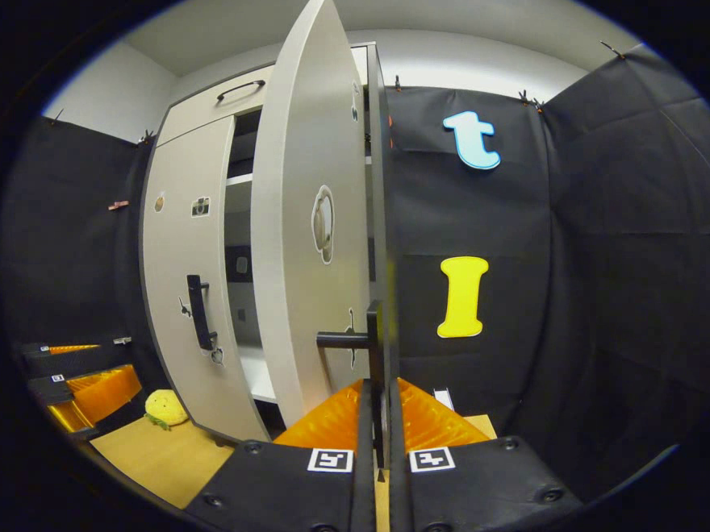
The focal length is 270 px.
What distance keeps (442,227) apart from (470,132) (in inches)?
7.84

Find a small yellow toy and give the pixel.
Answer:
(164,407)

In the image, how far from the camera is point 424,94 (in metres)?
0.361

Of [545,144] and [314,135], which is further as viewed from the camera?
[545,144]

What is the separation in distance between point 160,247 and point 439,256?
366mm

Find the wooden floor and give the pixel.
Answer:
[159,451]

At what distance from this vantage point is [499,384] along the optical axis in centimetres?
37.9

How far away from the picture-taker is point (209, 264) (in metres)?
0.186

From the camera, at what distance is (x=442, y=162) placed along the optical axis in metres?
0.364

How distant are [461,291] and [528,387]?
27.3cm

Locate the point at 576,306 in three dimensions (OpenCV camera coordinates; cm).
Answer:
(33.7, 7.3, 28.4)

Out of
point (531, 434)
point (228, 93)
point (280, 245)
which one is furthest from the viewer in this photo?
point (531, 434)

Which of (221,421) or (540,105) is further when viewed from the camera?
(540,105)

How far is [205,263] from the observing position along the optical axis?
186 mm

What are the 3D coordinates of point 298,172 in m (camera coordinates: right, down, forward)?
(-0.013, -0.024, 0.054)

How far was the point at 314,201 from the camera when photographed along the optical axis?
0.065 m

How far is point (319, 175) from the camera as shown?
2.68 inches

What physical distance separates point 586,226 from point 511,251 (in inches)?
5.48

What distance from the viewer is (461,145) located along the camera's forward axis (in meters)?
0.353
